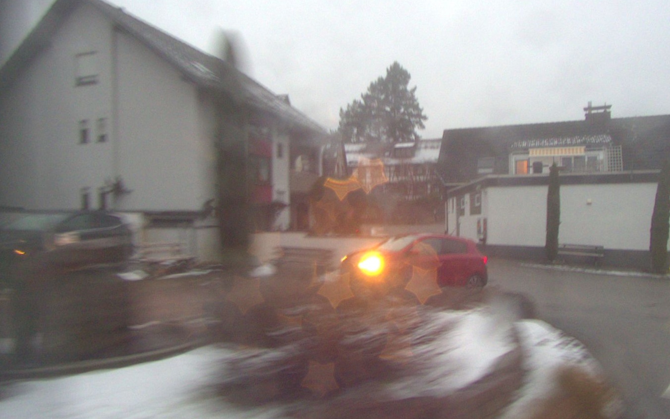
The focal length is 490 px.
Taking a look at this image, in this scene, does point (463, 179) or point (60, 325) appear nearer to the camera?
point (60, 325)

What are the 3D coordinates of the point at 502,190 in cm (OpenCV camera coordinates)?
(852, -94, 2463)

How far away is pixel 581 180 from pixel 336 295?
72.7ft

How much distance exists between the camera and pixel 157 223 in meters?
14.4

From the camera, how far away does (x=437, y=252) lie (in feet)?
37.6

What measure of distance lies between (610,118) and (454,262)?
3027 centimetres

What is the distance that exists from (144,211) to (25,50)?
1553cm

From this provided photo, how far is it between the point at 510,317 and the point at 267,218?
17197 millimetres

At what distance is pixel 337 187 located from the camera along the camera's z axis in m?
18.2

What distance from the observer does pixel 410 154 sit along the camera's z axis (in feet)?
228

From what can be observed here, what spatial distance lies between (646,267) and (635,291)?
8817 millimetres

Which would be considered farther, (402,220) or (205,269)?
(402,220)

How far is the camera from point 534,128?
37768 millimetres

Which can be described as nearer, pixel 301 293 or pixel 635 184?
pixel 301 293

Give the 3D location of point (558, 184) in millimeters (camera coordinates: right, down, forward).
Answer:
(10112, -1082, 21867)

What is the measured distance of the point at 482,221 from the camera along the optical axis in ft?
82.3

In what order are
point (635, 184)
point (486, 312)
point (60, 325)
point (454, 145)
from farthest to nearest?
point (454, 145)
point (635, 184)
point (486, 312)
point (60, 325)

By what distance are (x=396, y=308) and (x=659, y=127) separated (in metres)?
33.7

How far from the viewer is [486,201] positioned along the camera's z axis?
2562 cm

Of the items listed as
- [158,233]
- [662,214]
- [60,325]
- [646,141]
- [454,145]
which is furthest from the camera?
[454,145]

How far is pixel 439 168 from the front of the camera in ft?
123

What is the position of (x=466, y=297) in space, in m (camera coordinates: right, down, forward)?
(2.44, 1.56, 8.94)

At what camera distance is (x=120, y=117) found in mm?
21350
